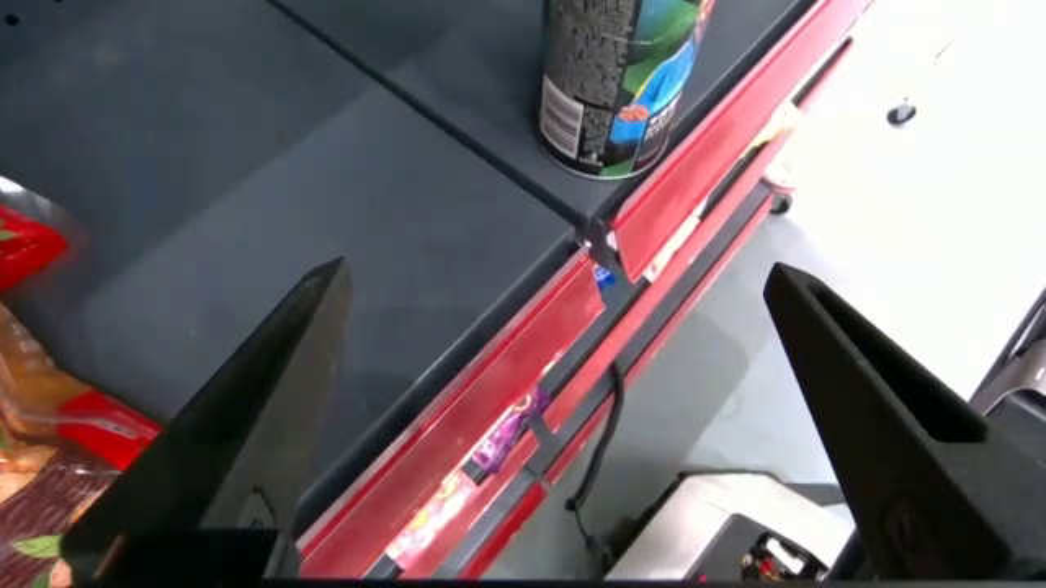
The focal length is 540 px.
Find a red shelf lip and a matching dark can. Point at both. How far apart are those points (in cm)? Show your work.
Red shelf lip: at (362, 523), depth ≈ 20.5 cm
Matching dark can: at (623, 43), depth ≈ 19.7 cm
Offset in the image plane ≈ 20.4 cm
Depth offset = 20.5 − 19.7 = 0.8 cm
Straight-line distance = √(offset in the image plane² + depth offset²) = √(20.4² + 0.8²) = 20.4 cm
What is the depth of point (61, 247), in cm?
23.9
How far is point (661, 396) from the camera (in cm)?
114.0
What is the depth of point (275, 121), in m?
0.276
